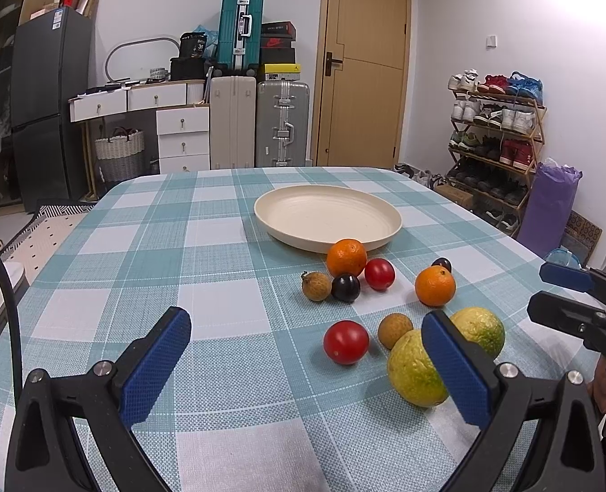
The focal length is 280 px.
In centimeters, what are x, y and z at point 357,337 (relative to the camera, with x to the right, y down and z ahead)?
(4.2, 7.2, 20.5)

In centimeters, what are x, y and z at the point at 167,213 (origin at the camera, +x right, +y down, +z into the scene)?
(-24.1, -5.5, 44.9)

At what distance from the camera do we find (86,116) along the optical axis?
4.096 ft

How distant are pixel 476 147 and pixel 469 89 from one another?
1.637 ft

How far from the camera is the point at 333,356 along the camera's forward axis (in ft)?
0.67

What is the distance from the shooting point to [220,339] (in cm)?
23.0

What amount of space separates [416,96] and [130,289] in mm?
3528

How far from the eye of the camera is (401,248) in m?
0.40

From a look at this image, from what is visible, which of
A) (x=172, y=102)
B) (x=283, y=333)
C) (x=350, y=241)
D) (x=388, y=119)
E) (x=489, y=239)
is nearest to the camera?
(x=283, y=333)

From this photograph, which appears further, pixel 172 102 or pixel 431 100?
pixel 431 100

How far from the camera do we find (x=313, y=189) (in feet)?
1.72

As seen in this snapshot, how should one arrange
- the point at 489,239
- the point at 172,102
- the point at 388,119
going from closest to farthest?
1. the point at 489,239
2. the point at 172,102
3. the point at 388,119

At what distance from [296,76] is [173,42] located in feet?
3.55

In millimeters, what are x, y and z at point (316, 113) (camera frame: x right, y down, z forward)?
(149, -1420, 2738)

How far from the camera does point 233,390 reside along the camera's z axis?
0.609 feet

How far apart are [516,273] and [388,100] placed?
3.18 metres

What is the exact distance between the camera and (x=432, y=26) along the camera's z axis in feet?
7.20

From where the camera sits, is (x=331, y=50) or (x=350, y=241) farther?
(x=331, y=50)

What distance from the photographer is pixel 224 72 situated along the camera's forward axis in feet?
5.07

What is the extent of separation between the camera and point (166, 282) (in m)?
0.29

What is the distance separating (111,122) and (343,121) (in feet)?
7.82

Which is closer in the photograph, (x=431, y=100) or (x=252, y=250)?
(x=252, y=250)

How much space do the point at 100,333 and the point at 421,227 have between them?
499 millimetres
